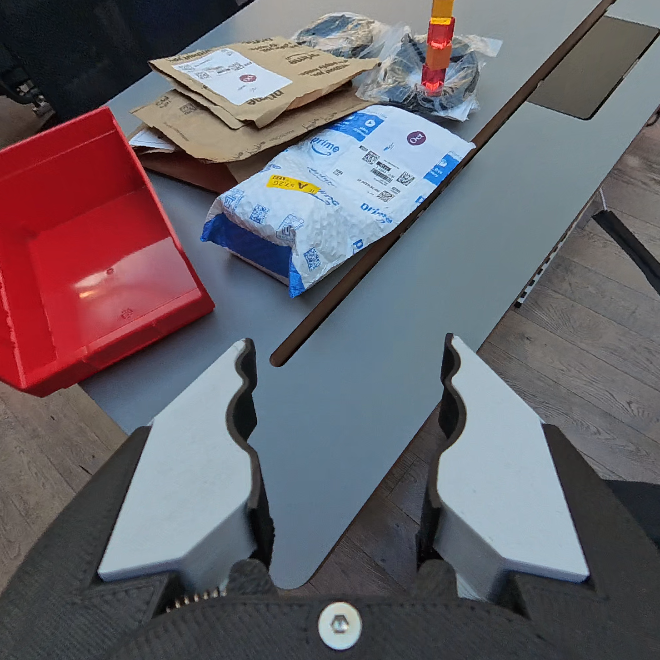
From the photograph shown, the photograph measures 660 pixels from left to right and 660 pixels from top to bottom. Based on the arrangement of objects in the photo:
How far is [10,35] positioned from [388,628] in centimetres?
103.7

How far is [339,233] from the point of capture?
40.7cm

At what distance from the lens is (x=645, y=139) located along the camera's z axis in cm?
168.1

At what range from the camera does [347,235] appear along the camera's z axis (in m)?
0.42

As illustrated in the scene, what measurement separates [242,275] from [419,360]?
0.24 m

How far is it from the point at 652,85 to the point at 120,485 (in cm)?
79.0

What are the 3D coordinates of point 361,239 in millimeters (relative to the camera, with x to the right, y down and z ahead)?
(36, -97, 422)

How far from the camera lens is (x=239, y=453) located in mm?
81

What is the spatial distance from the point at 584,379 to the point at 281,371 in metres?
1.21

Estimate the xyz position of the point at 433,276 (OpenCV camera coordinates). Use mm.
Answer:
(123, -59, 435)

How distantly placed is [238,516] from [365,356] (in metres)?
0.33

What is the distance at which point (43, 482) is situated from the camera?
1.29m

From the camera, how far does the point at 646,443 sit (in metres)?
1.05

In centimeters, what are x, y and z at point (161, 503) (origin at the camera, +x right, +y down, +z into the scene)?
(-3.3, 3.4, 7.0)

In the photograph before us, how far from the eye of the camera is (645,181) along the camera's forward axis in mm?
1565

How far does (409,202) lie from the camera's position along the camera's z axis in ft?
1.53

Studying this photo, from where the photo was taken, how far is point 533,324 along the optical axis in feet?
4.32
